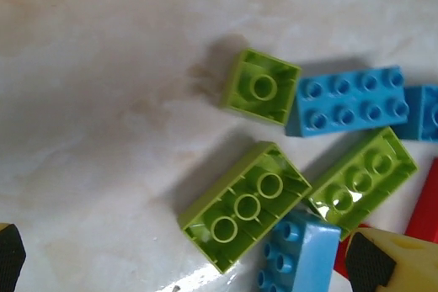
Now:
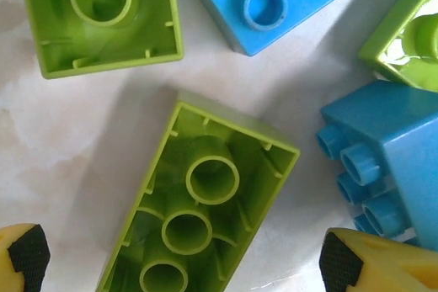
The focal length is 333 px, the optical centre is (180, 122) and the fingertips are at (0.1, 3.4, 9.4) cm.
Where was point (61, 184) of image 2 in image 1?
[175, 163]
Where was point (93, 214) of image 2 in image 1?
[182, 187]
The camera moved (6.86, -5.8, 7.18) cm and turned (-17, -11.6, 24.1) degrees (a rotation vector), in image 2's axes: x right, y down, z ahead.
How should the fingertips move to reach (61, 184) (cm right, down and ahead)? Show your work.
In image 1: (175, 163)
Lens distortion: small
Without the rotation = (175, 163) rotated by (17, 11.6, -24.1) degrees = (239, 50)
Disparity in x = 239 - 61 = 178 px
Pixels from centre = 239 - 180 = 59 px
Depth = (focal length × move right - pixels from centre × move ahead) / disparity = (333 × 6.86 - 59 × 7.18) / 178 = (2284.38 - 423.62) / 178 = 1860.76 / 178 = 10.5 cm
Right of the camera = (x - centre x) × depth / focal length = (61 - 180) × 10.5 / 333 = -3.8 cm
Down from the camera = (y - centre y) × depth / focal length = (184 - 122) × 10.5 / 333 = 2.0 cm
From the fingertips = (right, down, depth) - fingertips = (-3.8, 2.0, 10.5) - (0.1, 3.4, 9.4) = (-3.9, -1.4, 1.1) cm
Between the fingers? no
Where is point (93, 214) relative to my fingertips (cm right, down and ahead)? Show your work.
In image 1: (182, 187)
Lens distortion: small
Without the rotation = (182, 187) rotated by (17, 11.6, -24.1) degrees = (255, 69)
Disparity in x = 255 - 93 = 162 px
Pixels from centre = 255 - 180 = 75 px
Depth = (focal length × move right - pixels from centre × move ahead) / disparity = (333 × 6.86 - 75 × 7.18) / 162 = (2284.38 - 538.5) / 162 = 1745.88 / 162 = 10.8 cm
Right of the camera = (x - centre x) × depth / focal length = (93 - 180) × 10.8 / 333 = -2.8 cm
Down from the camera = (y - centre y) × depth / focal length = (214 - 122) × 10.8 / 333 = 3.0 cm
From the fingertips = (right, down, depth) - fingertips = (-2.8, 3.0, 10.8) - (0.1, 3.4, 9.4) = (-2.9, -0.4, 1.4) cm
Between the fingers? maybe
